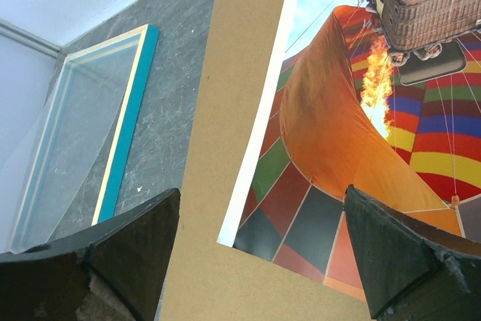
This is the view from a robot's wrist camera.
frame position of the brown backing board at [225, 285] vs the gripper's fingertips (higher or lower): Lower.
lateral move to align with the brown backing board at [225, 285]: 35 millimetres to the left.
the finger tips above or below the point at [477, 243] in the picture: Above.
